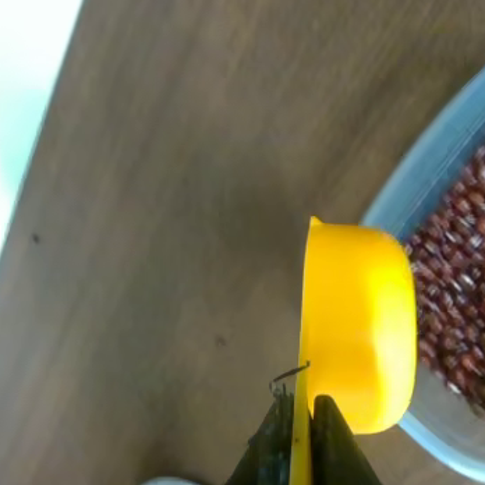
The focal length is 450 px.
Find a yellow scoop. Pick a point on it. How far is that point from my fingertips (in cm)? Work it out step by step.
Where the fingertips would meet: at (308, 416), depth ≈ 9.5 cm
Yellow scoop: at (358, 297), depth ≈ 11.5 cm
Ahead = object depth - fingertip depth = 11.5 - 9.5 = 2.0 cm
Right of the fingertips ≈ 1.3 cm
Down from the fingertips ≈ -2.3 cm
Straight-line distance = sqrt(ahead^2 + right^2 + down^2) = sqrt(2.0^2 + 1.3^2 + (-2.3)^2) = 3.3 cm
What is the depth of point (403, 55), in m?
0.235
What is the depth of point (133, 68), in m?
0.323
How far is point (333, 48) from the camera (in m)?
0.252
